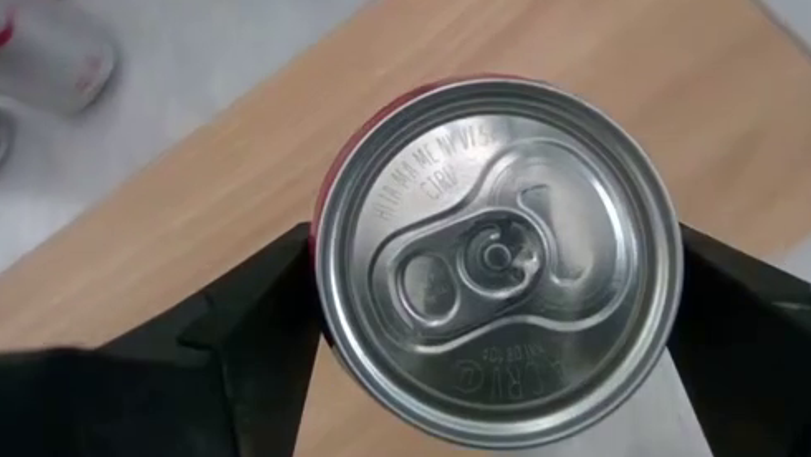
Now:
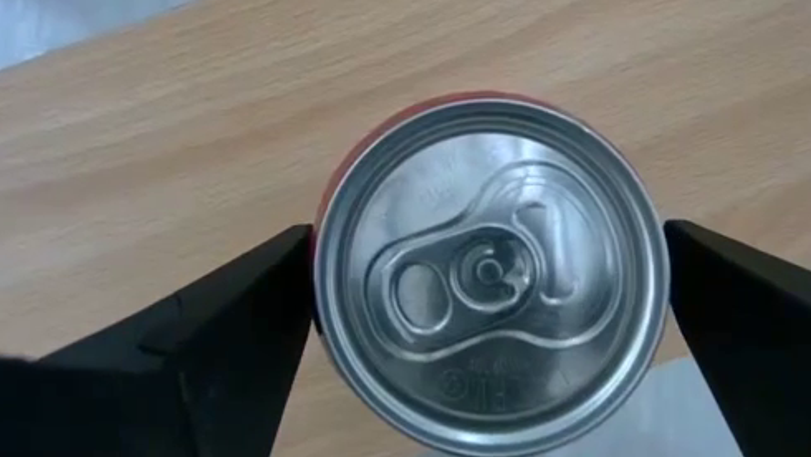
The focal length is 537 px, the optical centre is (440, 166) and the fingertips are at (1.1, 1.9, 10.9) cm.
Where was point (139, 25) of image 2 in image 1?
[117, 191]
